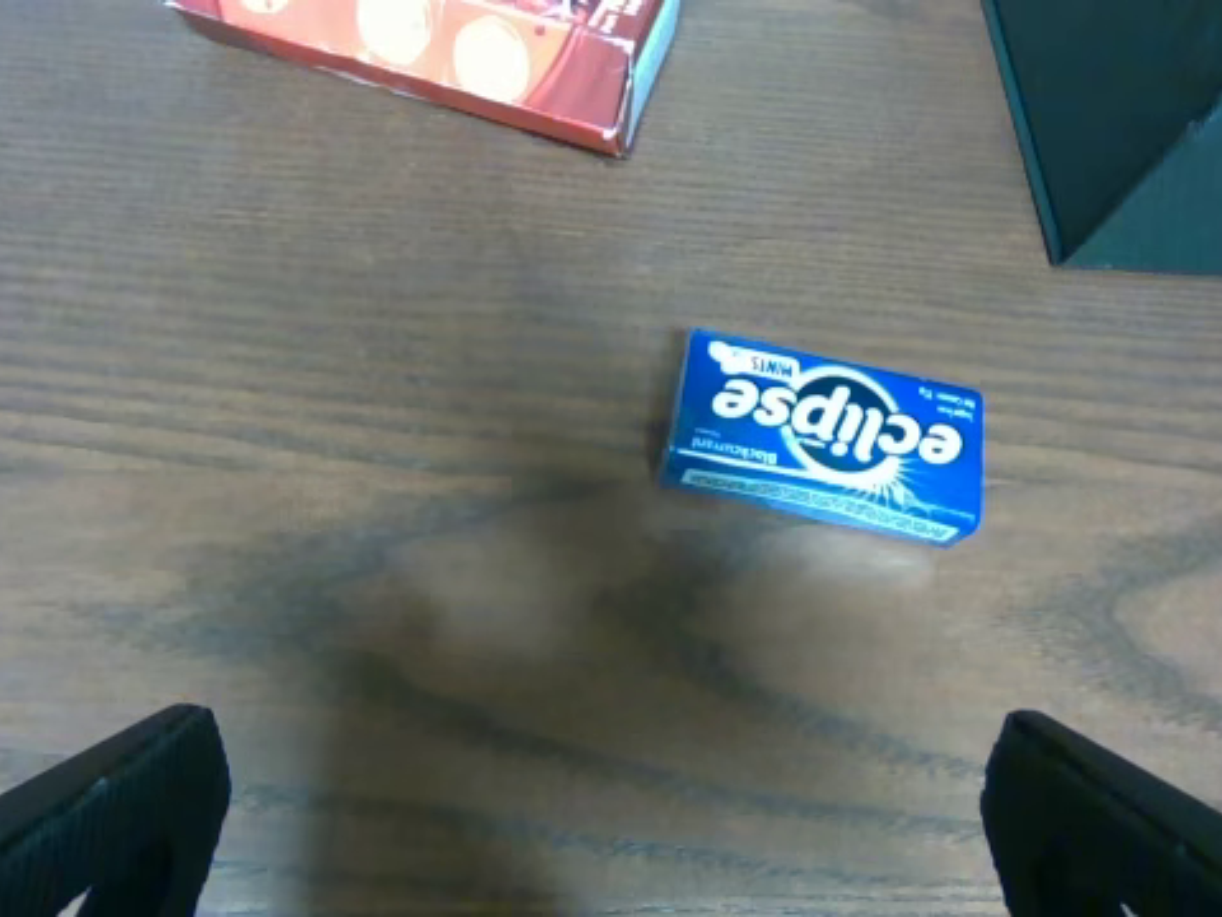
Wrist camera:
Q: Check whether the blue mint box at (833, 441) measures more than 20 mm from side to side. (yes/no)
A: yes
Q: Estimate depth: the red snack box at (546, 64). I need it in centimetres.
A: approx. 22.7 cm
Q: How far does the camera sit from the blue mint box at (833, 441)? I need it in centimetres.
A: approx. 19.8 cm
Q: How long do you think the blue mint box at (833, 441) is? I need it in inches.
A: approx. 2.9 in
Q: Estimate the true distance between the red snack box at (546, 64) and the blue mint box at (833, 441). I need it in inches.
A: approx. 5.1 in
